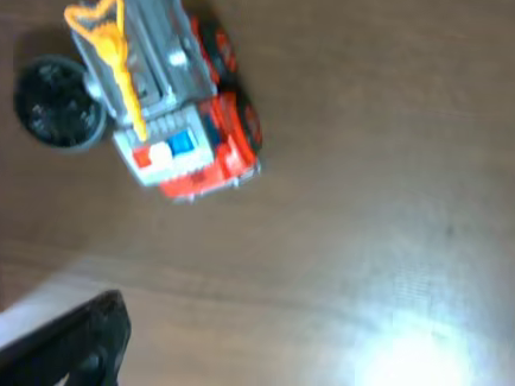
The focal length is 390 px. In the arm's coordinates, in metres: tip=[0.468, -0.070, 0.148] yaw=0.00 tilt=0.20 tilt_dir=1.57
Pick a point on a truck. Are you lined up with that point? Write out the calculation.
Truck: at (169, 108)
Where the gripper would land: (314, 171)
Error right in the image ~ -0.064 m
Error up in the image ~ 0.043 m
Image right, in the arm's axes = (cos(yaw), sin(yaw)) = (cos(0.00), sin(0.00)) = (1.000, 0.000)
Image up, in the arm's axes = (-sin(yaw), cos(yaw)) = (0.000, 1.000)
Move = error right * image right + error up * image up = -0.064 * (1.000, 0.000) + 0.043 * (0.000, 1.000) = (-0.064, 0.043) m
Target = tip + move = (0.468, -0.070) + (-0.064, 0.043) = (0.404, -0.027) m
Distance to move = sqrt((-0.064)**2 + 0.043**2) = 0.077 m
Lined up (within 0.02 m)? 0.077 >= 0.02, so no
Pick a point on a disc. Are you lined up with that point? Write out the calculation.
Disc: at (56, 103)
Where the gripper would land: (314, 171)
Error right in the image ~ -0.144 m
Error up in the image ~ 0.043 m
Image right, in the arm's axes = (cos(yaw), sin(yaw)) = (cos(0.00), sin(0.00)) = (1.000, 0.000)
Image up, in the arm's axes = (-sin(yaw), cos(yaw)) = (0.000, 1.000)
Move = error right * image right + error up * image up = -0.144 * (1.000, 0.000) + 0.043 * (0.000, 1.000) = (-0.144, 0.043) m
Target = tip + move = (0.468, -0.070) + (-0.144, 0.043) = (0.324, -0.027) m
Distance to move = sqrt((-0.144)**2 + 0.043**2) = 0.150 m
Lined up (within 0.02 m)? 0.150 >= 0.02, so no
